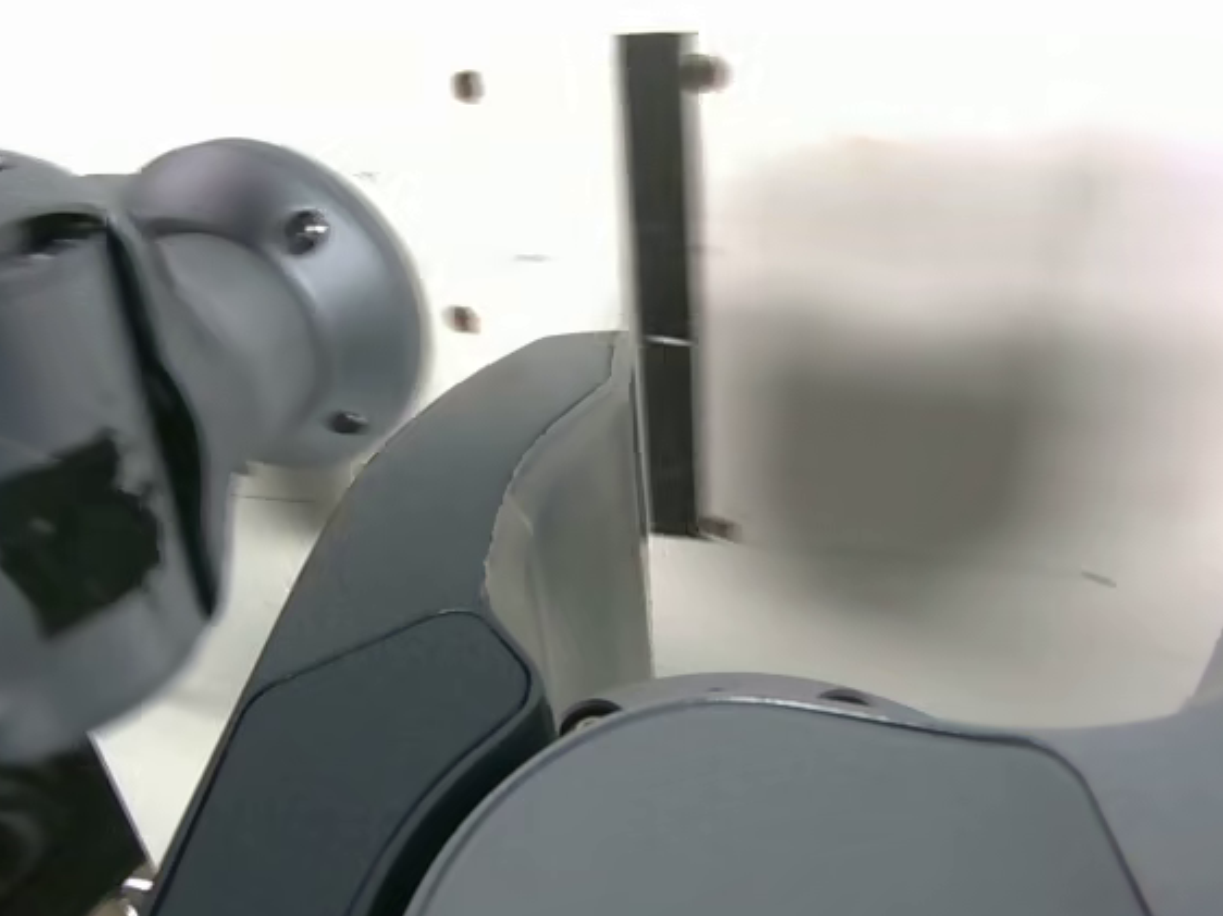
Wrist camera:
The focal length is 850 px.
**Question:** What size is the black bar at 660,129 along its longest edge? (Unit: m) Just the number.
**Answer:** 0.147

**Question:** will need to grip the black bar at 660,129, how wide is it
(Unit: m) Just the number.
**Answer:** 0.016

